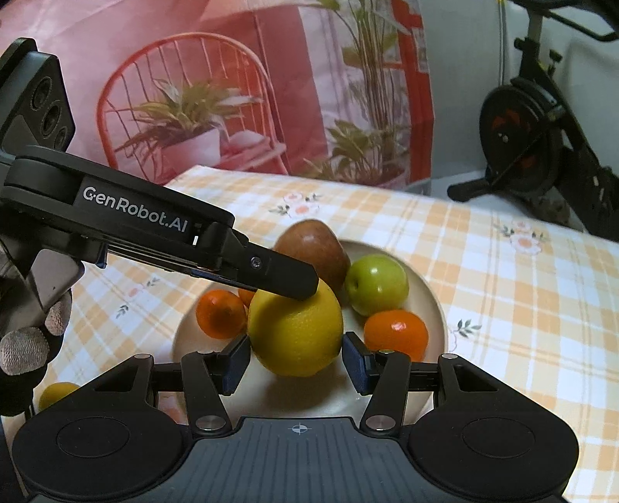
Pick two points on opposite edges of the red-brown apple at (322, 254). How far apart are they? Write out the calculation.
Real size ≈ 5.7 cm
Edge pixels: (288, 227), (346, 273)
Apparent size = √((346 − 288)² + (273 − 227)²) = 74 px
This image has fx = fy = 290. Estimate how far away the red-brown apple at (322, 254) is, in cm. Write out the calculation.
Distance = focal length × real size / apparent size = 290 × 5.7 / 74 = 22.3 cm
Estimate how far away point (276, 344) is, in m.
0.13
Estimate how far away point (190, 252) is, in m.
0.08
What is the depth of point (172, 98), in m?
0.50
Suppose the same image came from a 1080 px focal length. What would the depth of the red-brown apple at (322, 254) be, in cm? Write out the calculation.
Distance = focal length × real size / apparent size = 1080 × 5.7 / 74 = 83.2 cm
